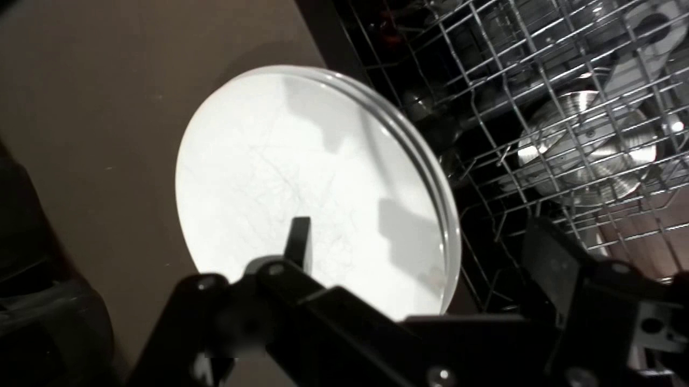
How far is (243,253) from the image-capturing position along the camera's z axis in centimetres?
27.0

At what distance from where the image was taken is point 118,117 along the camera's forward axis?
0.377m

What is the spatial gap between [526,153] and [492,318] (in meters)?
0.463

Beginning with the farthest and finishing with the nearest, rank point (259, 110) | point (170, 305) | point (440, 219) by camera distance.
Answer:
point (259, 110), point (440, 219), point (170, 305)

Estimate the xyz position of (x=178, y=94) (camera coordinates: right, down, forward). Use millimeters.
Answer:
(-136, -81, 320)

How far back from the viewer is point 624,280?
11.1 centimetres

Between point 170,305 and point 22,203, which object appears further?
point 22,203

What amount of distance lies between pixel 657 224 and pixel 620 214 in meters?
0.040

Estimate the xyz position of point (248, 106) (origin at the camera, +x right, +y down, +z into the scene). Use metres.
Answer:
(-0.057, -0.051, 0.228)

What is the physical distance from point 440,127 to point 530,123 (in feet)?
0.362

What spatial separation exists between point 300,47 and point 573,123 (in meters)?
0.387

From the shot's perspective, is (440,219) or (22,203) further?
(22,203)

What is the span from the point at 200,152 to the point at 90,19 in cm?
21.0

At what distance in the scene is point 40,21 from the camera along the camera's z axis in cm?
40.1

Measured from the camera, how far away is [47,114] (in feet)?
1.456

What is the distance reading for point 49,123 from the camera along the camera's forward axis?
44.6 cm

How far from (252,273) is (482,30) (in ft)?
1.553

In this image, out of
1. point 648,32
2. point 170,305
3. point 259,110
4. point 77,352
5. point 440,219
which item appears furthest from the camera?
point 77,352

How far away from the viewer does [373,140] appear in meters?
0.193

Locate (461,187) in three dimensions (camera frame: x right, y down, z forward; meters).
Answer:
(0.160, -0.010, 0.551)

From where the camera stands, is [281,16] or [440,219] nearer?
[440,219]

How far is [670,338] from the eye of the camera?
112 millimetres

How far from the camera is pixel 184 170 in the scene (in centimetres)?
27.4
